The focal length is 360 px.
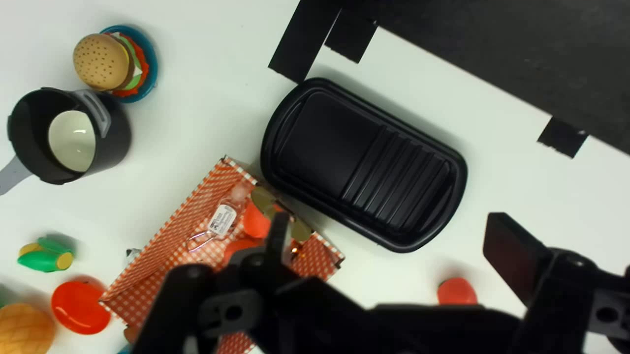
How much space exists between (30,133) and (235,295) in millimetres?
485

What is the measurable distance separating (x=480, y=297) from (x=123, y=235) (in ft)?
1.726

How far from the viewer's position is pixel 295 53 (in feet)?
1.517

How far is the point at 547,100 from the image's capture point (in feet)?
3.799

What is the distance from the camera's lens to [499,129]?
0.453 meters

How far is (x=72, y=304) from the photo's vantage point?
0.555m

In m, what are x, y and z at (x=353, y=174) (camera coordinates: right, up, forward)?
(0.049, 0.005, 0.481)

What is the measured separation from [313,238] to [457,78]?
0.275 m

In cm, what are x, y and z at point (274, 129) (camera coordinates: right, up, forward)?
(-5.2, 6.2, 45.5)

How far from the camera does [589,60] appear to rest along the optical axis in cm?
112.1

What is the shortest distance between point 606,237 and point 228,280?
0.536 metres

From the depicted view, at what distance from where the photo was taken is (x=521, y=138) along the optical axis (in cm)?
45.3

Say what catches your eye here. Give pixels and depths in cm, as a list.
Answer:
- box [163, 255]: 49.7 cm

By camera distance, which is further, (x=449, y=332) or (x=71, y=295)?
(x=71, y=295)

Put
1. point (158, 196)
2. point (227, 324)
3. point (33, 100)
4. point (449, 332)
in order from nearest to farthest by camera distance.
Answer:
point (449, 332) → point (227, 324) → point (33, 100) → point (158, 196)

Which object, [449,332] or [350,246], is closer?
[449,332]

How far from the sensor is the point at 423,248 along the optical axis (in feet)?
1.628

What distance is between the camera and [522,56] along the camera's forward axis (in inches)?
44.64
